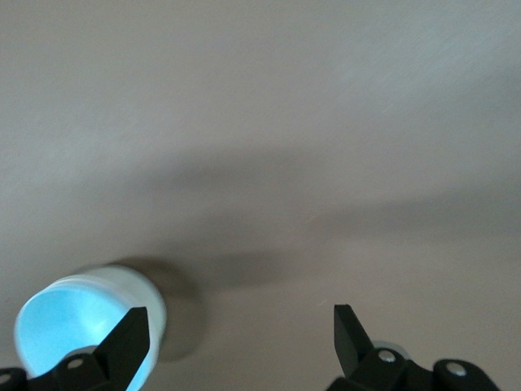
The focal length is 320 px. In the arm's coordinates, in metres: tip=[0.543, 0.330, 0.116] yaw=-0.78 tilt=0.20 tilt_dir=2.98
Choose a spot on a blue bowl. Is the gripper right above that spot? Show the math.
Blue bowl: pixel (73, 330)
Spot straight below the gripper: (271, 233)
Gap right in the picture ≈ -0.175 m
Gap up in the picture ≈ -0.086 m
Picture right, in the arm's axes = (cos(yaw), sin(yaw)) = (cos(-0.78), sin(-0.78)) = (0.711, -0.703)
Picture up, in the arm's axes = (-sin(yaw), cos(yaw)) = (0.703, 0.711)
Move = gap right × picture right + gap up × picture up = -0.175 × (0.711, -0.703) + (-0.086) × (0.703, 0.711) = (-0.185, 0.062) m
Target = tip + move = (0.543, 0.330) + (-0.185, 0.062) = (0.358, 0.392) m
Distance to move = √((-0.185)² + 0.062²) = 0.195 m
Lined up (within 0.02 m)? 0.195 ≥ 0.02, so no
